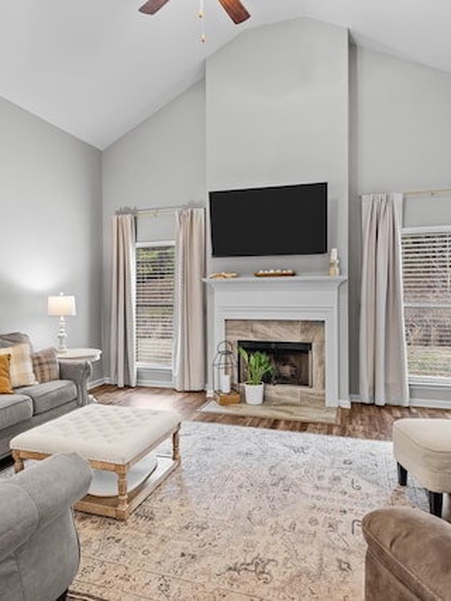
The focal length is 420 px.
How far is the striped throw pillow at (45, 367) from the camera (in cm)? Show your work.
Opposite edges: (43, 349), (49, 381)
Real size ≈ 32.1 cm
Apparent size = √((49 - 43)² + (381 - 349)²) = 33 px
Depth = focal length × real size / apparent size = 420 × 32.1 / 33 = 408.5 cm
